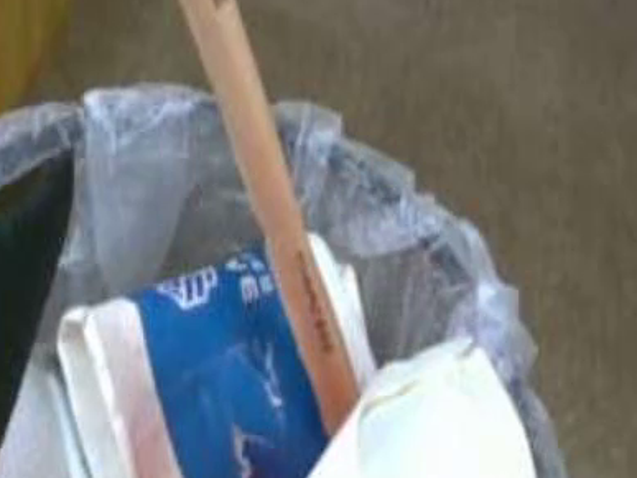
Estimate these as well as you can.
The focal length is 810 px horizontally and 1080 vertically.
Quick one: depth of the blue-white paper cup near 223,379? Tell me briefly. It's roughly 27.5 cm from the lens.
How much is the distance from the surface at 583,104 to the blue-white paper cup near 223,379? Tell me briefly. About 61.4 cm, straight-line.
Depth of the surface at 336,187 from the viewer? Tell me briefly. The depth is 27.9 cm.
Range to the surface at 435,236? Tell me briefly. Maybe 27.0 cm.
How far is the surface at 333,167 from the surface at 218,452? Tell me briefly. Estimated: 8.2 cm.
